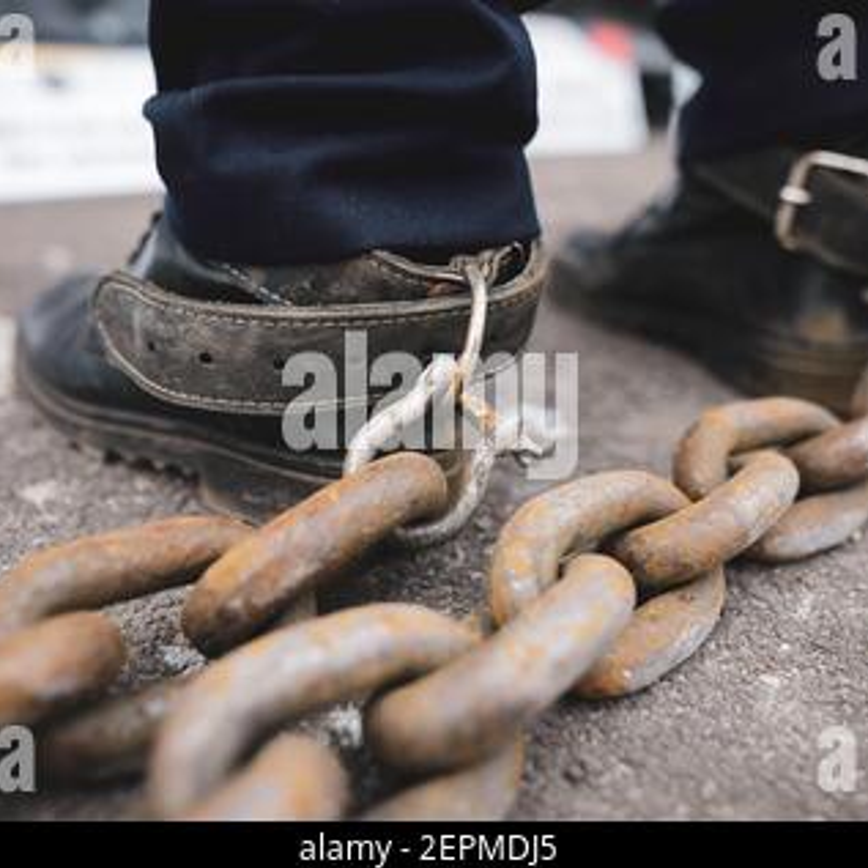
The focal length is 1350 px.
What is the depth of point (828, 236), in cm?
75.1
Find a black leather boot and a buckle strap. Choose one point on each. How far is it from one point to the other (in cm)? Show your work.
Black leather boot: pixel (236, 351), depth ≈ 59.8 cm
Buckle strap: pixel (280, 335), depth ≈ 58.6 cm
Offset across the image ≈ 2.2 cm
Depth offset = 59.8 − 58.6 = 1.2 cm
Total distance = √(offset across the image² + depth offset²) = √(2.2² + 1.2²) = 2.5 cm
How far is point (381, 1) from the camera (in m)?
0.552
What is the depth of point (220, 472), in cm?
64.9
